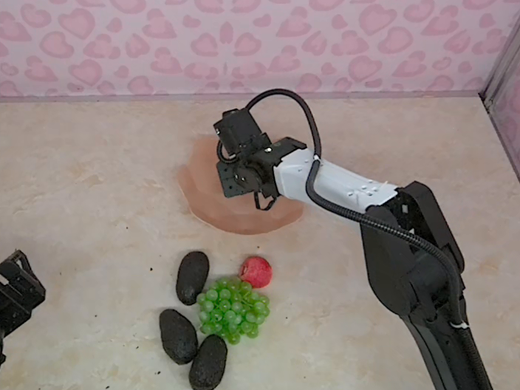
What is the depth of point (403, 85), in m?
1.251
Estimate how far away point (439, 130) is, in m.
1.184
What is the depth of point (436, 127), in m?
1.190
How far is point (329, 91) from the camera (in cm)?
126.8
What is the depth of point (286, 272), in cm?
96.0
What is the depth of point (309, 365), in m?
0.862
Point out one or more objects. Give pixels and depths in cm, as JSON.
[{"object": "green fake grape bunch", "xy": [230, 309], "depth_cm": 86.0}]
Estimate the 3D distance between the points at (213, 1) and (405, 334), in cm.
69.6
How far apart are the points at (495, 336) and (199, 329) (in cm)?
47.7
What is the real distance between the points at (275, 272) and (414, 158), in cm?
40.0
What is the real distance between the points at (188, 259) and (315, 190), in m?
0.327
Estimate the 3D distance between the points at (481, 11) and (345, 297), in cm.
63.9
